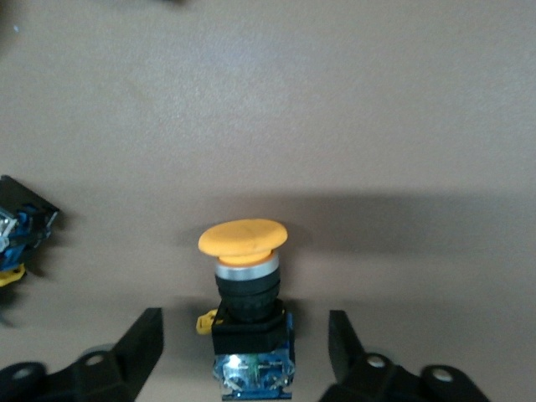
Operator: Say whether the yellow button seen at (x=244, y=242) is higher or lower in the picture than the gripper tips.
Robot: higher
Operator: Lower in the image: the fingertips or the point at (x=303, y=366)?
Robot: the point at (x=303, y=366)
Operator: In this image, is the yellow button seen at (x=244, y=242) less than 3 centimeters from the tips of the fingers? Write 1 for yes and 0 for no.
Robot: 0
